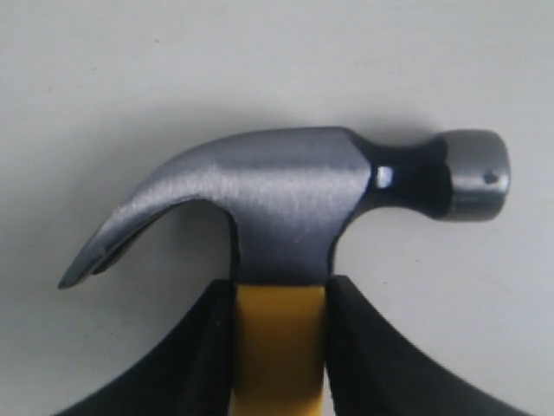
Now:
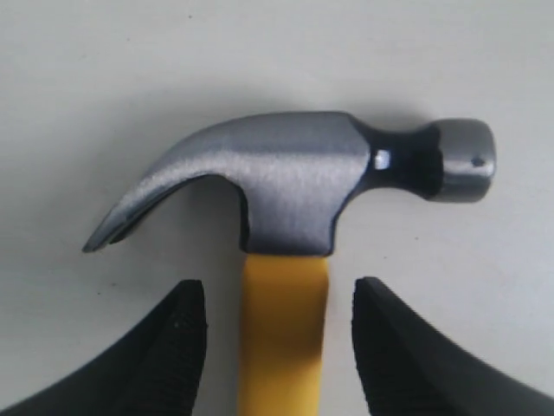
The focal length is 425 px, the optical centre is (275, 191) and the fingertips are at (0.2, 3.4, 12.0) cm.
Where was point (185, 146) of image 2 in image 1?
[168, 169]
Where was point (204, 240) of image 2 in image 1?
[193, 271]
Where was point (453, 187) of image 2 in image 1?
[463, 205]
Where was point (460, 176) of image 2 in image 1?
[472, 193]
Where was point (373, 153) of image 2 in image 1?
[374, 171]
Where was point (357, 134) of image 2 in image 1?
[356, 151]
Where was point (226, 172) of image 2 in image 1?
[213, 197]
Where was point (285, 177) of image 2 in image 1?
[277, 200]
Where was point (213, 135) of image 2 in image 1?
[198, 157]
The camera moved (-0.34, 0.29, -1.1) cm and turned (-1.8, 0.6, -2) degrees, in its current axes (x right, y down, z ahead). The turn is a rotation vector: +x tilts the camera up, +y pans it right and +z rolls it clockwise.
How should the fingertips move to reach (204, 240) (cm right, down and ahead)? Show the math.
In image 1: (193, 271)
Lens distortion: small
Without the rotation = (193, 271) rotated by (1.8, -0.6, 2) degrees = (186, 254)
Disparity in x = 186 − 204 = -18 px
Pixels from centre = 186 − 275 = -89 px
Depth = (focal length × move right − pixels from centre × move ahead) / disparity = (425 × (-0.34) − (-89) × (-1.1)) / (-18) = (-144.5 − 97.9) / (-18) = -242.4 / (-18) = 13.5 cm
Right of the camera = (x − centre x) × depth / focal length = (204 − 275) × 13.5 / 425 = -2.3 cm
Down from the camera = (y − centre y) × depth / focal length = (240 − 191) × 13.5 / 425 = 1.6 cm
From the fingertips = (right, down, depth) − fingertips = (-2.3, 1.6, 13.5) − (0.2, 3.4, 12.0) = (-2.5, -1.8, 1.5) cm
Between the fingers? no
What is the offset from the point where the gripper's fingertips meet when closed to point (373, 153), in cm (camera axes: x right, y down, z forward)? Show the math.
In image 1: (374, 171)
Lens distortion: small
Without the rotation = (374, 171) rotated by (1.8, -0.6, 2) degrees = (370, 161)
Disparity in y = 161 − 153 = 8 px, too small to triangulate
Depth by eye ≈ 10.5 cm
Right of the camera = (x − centre x) × depth / focal length = (373 − 275) × 10.5 / 425 = 2.4 cm
Down from the camera = (y − centre y) × depth / focal length = (153 − 191) × 10.5 / 425 = -0.9 cm
From the fingertips = (right, down, depth) − fingertips = (2.4, -0.9, 10.5) − (0.2, 3.4, 12.0) = (2.2, -4.3, -1.5) cm
Between the fingers? no
